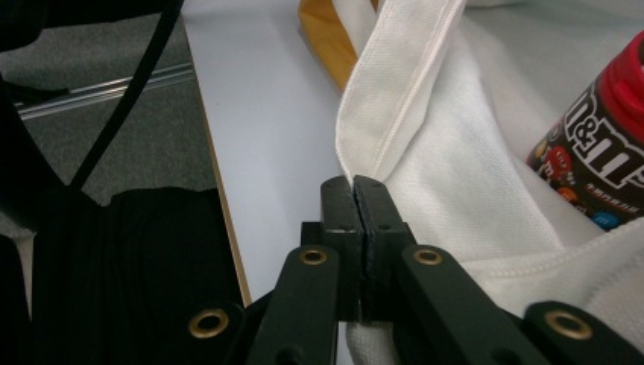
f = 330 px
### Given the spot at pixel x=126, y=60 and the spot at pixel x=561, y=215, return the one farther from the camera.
the spot at pixel x=126, y=60

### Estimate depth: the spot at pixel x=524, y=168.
16.8 centimetres

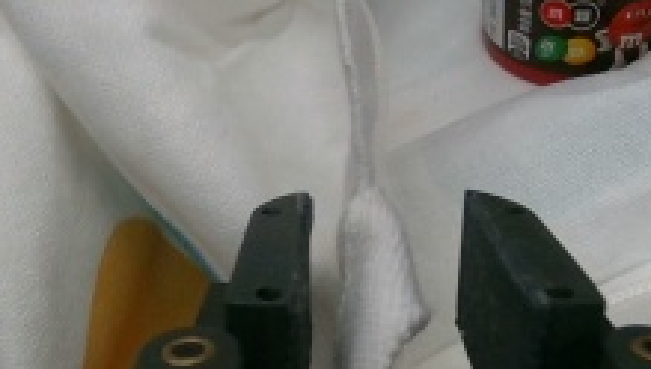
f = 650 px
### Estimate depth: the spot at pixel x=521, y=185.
13.4 centimetres

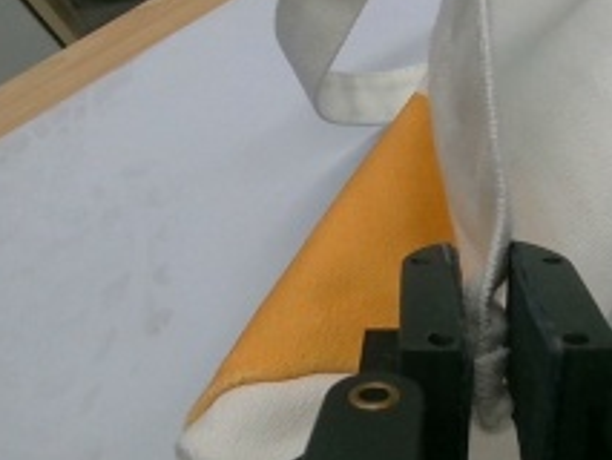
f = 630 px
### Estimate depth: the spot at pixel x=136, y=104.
35.0 centimetres

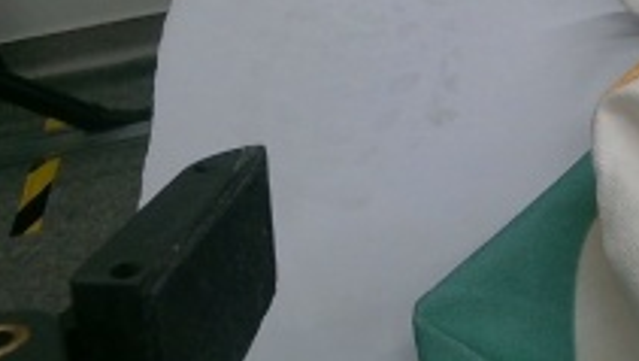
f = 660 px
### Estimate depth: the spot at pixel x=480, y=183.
23.6 centimetres

